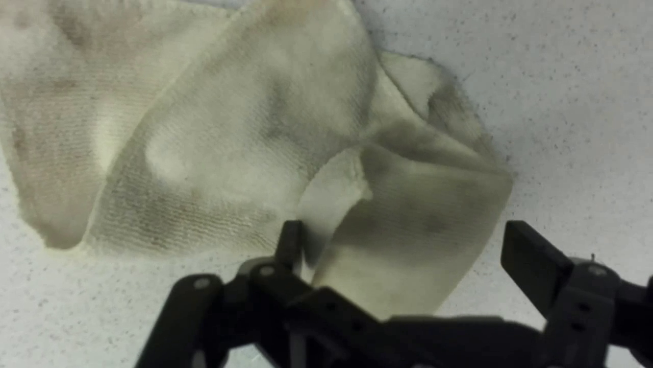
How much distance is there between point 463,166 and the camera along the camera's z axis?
206mm

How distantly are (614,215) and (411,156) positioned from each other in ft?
0.595

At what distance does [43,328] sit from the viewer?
0.655ft

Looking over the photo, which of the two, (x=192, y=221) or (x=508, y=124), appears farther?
(x=508, y=124)

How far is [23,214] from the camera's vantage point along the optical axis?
161 millimetres

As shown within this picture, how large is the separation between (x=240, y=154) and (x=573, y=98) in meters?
0.200

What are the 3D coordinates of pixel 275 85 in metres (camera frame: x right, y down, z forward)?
(-0.024, -0.046, 0.173)

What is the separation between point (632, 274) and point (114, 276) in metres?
0.371

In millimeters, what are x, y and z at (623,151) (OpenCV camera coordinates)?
(198, -23, 251)

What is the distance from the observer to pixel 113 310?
0.673ft

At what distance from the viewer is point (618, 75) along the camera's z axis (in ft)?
0.750

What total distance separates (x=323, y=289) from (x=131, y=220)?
0.106 m

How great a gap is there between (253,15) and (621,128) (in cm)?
24.0

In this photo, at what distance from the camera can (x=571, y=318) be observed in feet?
0.285

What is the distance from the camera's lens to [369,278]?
7.34 inches

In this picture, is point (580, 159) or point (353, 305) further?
point (580, 159)

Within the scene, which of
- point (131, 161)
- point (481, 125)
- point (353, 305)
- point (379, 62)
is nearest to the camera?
point (353, 305)

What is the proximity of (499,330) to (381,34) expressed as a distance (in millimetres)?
147

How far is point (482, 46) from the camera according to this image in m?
0.202

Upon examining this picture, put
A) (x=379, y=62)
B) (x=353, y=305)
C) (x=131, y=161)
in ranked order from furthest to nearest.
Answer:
(x=379, y=62)
(x=131, y=161)
(x=353, y=305)

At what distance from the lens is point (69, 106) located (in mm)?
161

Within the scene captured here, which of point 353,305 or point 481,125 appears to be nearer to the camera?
point 353,305

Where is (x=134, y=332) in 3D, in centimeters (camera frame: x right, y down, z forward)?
(-11.0, 8.4, 21.3)
